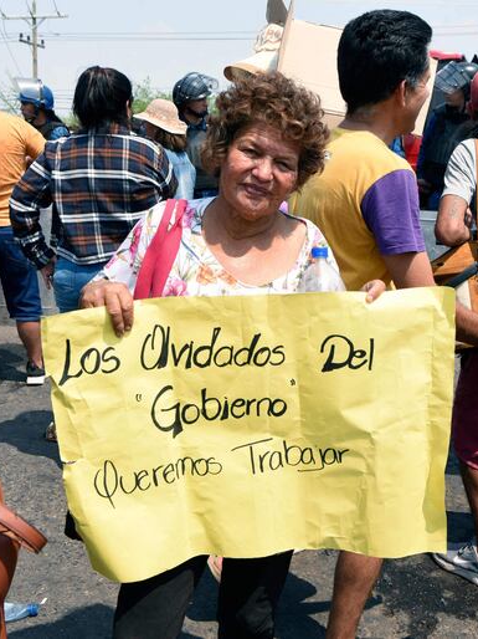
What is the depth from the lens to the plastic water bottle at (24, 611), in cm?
284.6
